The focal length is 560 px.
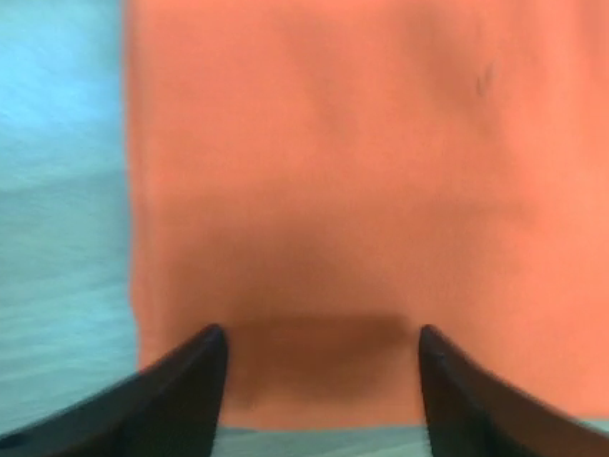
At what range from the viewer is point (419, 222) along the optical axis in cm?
15.9

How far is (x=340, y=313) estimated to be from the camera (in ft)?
0.536

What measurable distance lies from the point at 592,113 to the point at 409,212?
59 millimetres

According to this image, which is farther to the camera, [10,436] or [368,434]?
[368,434]

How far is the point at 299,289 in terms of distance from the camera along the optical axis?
0.527 feet

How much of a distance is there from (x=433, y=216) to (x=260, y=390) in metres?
0.074

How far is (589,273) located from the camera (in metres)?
0.167

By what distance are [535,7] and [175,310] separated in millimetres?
129

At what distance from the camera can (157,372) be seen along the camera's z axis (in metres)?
0.109

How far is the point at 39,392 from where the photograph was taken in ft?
0.582

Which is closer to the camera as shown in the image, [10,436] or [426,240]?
[10,436]

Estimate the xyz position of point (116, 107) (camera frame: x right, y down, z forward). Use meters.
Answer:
(-0.052, -0.033, 0.162)

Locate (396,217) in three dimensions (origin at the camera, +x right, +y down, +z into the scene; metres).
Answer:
(0.026, -0.003, 0.158)

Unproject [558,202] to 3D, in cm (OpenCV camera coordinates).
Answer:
(7.5, -0.8, 16.0)

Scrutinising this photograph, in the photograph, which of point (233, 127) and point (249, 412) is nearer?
point (233, 127)

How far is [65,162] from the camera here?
6.43 inches

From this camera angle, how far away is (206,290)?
16.0 cm

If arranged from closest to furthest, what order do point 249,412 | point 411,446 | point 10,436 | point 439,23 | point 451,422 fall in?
point 10,436 < point 451,422 < point 439,23 < point 249,412 < point 411,446

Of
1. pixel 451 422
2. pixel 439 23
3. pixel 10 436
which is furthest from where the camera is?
pixel 439 23

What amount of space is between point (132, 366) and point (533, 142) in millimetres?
139

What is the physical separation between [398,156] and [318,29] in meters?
0.039

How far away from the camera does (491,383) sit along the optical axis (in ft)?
0.321

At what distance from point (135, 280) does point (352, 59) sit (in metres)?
0.090
